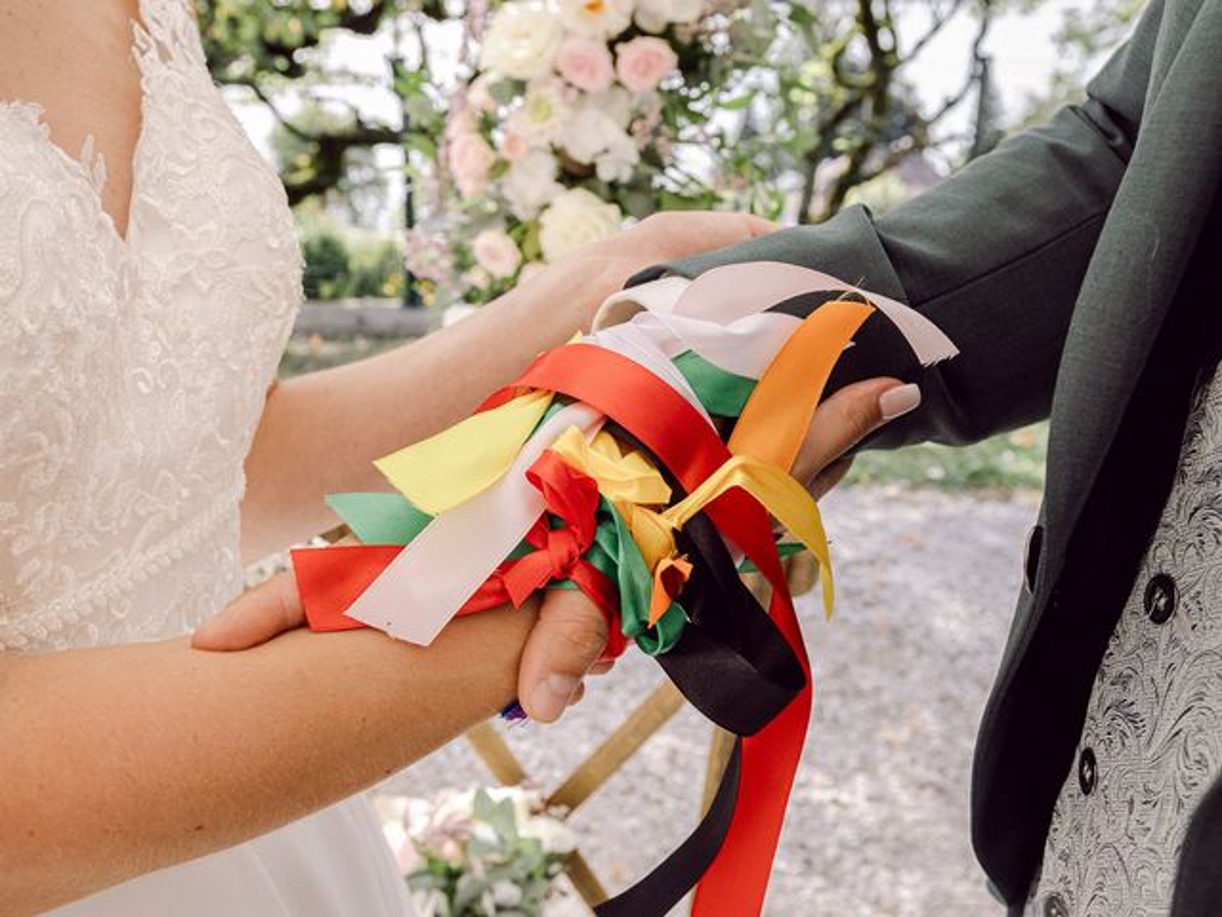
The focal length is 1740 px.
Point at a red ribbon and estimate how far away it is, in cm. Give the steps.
Position in the image: (503, 585)
Endpoints: (300, 589), (590, 543)
Apparent size = sqrt((590 - 300)^2 + (589 - 543)^2) = 294 px
Real size: about 10.9 cm
Distance = focal length * real size / apparent size = 1740 * 10.9 / 294 = 64.5 cm
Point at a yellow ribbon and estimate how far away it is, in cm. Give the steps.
Position in the image: (663, 524)
Endpoints: (552, 447), (825, 535)
Apparent size = sqrt((825 - 552)^2 + (535 - 447)^2) = 287 px
Real size: about 10.6 cm
Distance = focal length * real size / apparent size = 1740 * 10.6 / 287 = 64.3 cm
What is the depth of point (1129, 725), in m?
0.707
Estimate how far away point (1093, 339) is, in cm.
69.5
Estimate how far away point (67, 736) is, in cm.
61.2
